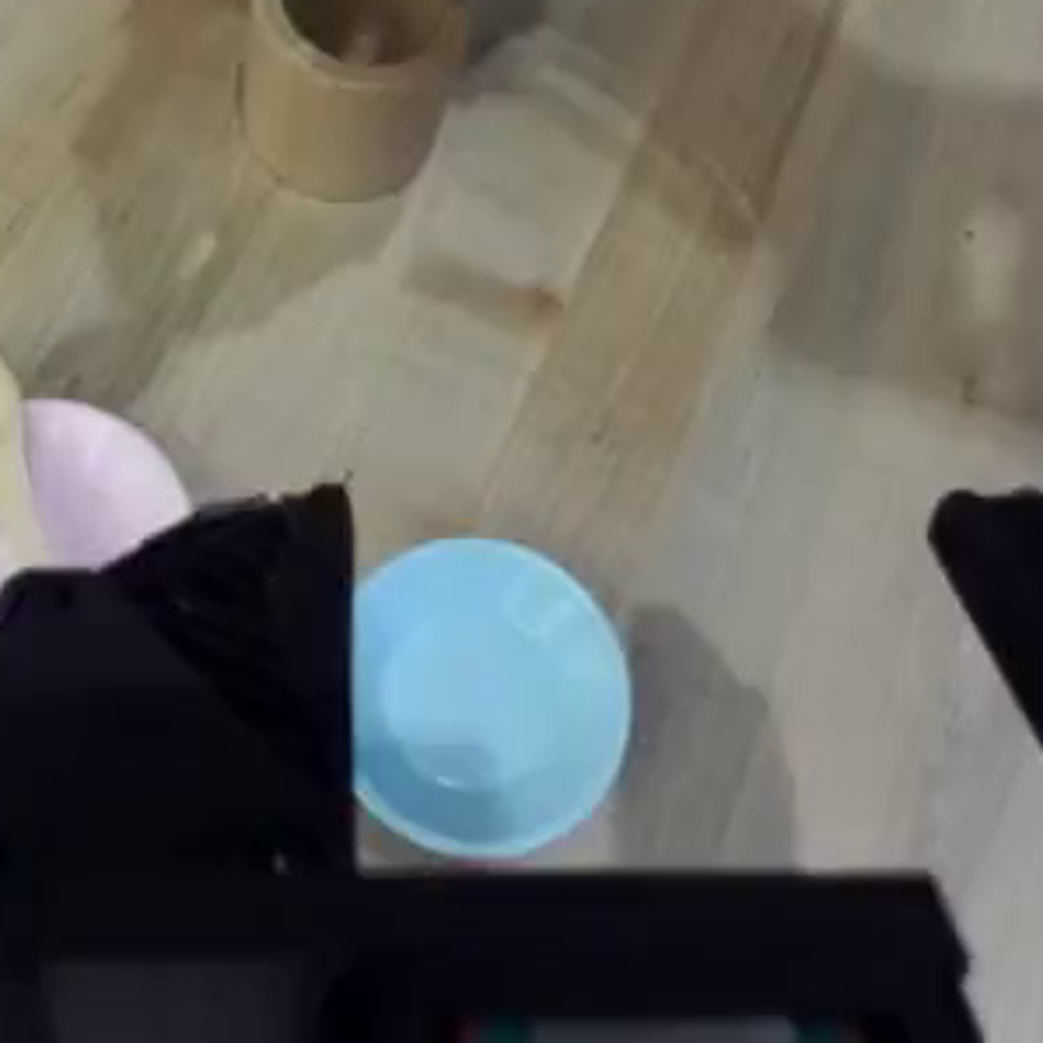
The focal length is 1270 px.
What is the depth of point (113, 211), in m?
0.364
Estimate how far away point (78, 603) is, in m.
0.162
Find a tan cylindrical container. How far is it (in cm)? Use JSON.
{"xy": [355, 8], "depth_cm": 36.0}
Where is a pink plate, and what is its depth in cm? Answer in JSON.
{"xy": [106, 484], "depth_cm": 32.9}
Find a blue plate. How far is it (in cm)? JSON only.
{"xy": [488, 656], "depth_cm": 32.9}
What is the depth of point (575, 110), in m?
0.397
